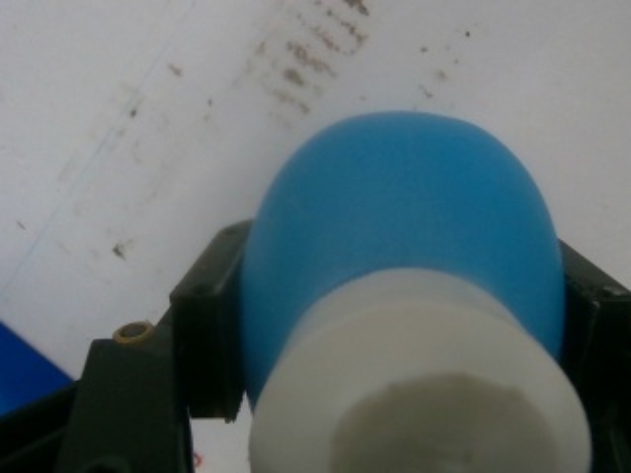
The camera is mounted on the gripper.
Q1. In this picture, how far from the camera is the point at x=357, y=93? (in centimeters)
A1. 21.1 cm

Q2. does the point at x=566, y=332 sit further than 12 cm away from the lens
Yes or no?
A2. no

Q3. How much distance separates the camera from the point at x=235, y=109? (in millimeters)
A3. 220 mm

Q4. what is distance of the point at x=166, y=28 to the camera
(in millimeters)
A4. 216 mm

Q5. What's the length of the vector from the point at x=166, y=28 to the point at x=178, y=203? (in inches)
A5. 3.5 in

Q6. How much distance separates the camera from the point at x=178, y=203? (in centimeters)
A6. 23.4 cm

